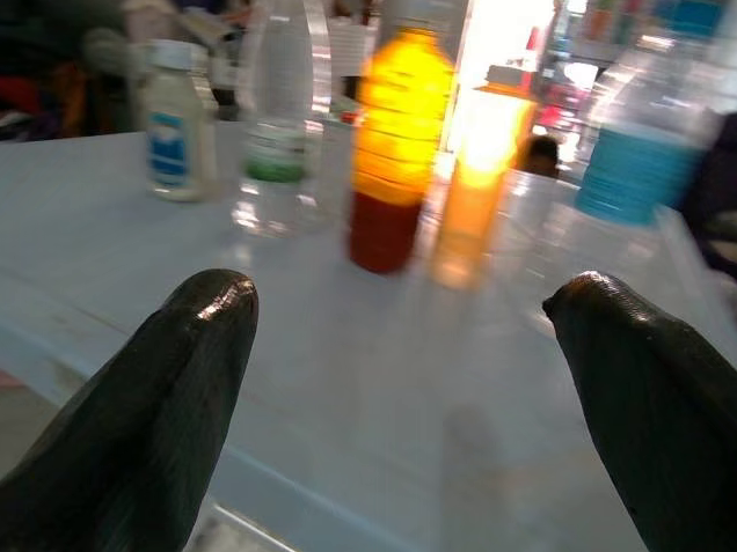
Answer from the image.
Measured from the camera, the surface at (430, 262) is 16.4 inches away.
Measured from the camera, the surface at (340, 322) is 12.3 inches away.
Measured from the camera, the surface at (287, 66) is 13.6 inches away.
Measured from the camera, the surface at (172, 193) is 17.4 inches away.
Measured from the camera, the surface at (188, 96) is 15.6 inches away.
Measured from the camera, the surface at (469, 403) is 10.1 inches away.
